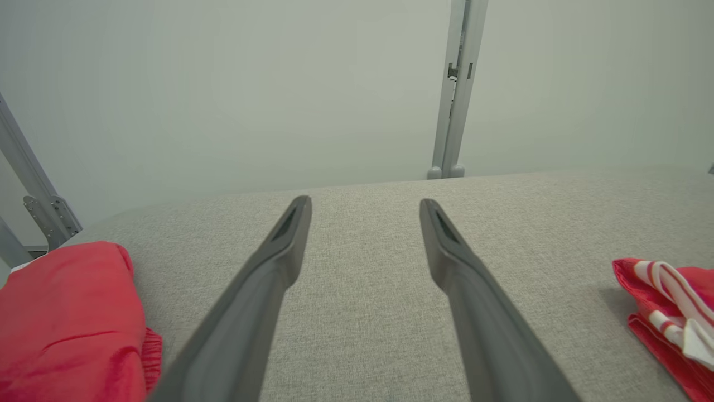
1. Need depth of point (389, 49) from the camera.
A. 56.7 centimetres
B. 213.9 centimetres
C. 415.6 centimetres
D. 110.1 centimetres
A. 56.7 centimetres
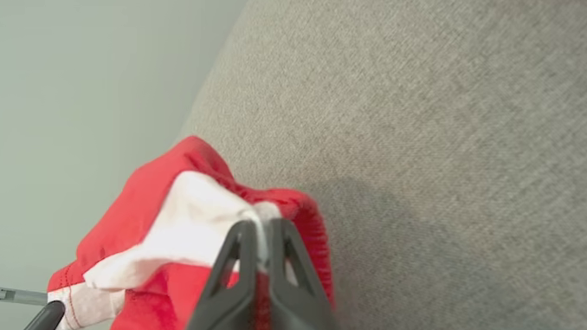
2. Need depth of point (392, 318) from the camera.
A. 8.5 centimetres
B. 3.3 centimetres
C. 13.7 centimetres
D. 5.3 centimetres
C. 13.7 centimetres
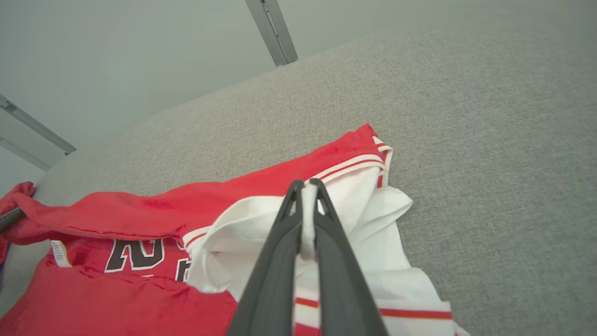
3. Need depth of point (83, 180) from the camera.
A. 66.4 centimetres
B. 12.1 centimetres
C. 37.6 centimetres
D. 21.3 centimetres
C. 37.6 centimetres
